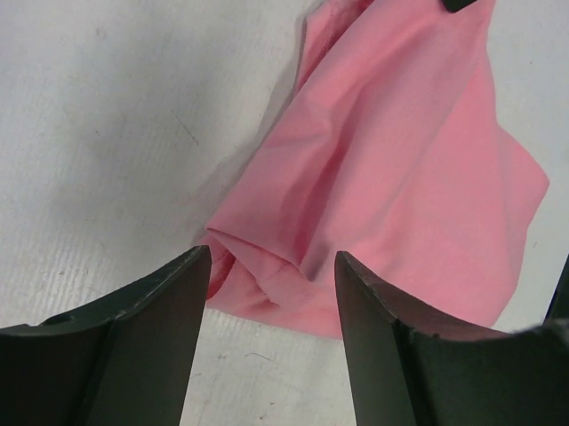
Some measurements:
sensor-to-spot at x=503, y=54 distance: 27.3 centimeters
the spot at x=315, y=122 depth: 18.8 centimeters
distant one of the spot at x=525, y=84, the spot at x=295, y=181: The spot at x=525, y=84
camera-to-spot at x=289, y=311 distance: 20.7 centimeters
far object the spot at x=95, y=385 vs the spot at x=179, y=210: The spot at x=179, y=210
